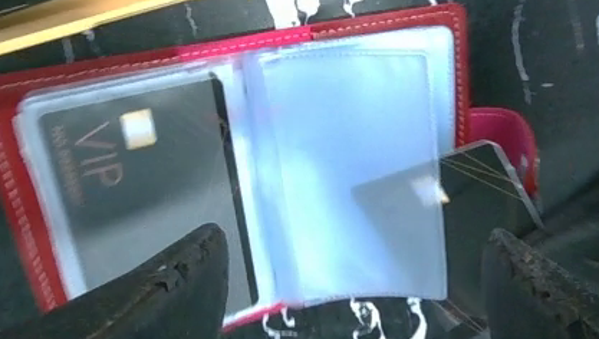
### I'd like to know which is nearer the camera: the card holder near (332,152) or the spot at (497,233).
spot at (497,233)

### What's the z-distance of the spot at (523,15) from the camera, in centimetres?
22.9

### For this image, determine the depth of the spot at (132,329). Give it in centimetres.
9.1

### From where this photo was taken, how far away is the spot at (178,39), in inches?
7.7

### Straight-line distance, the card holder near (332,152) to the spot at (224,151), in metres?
0.037

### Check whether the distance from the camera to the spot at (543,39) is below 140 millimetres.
No

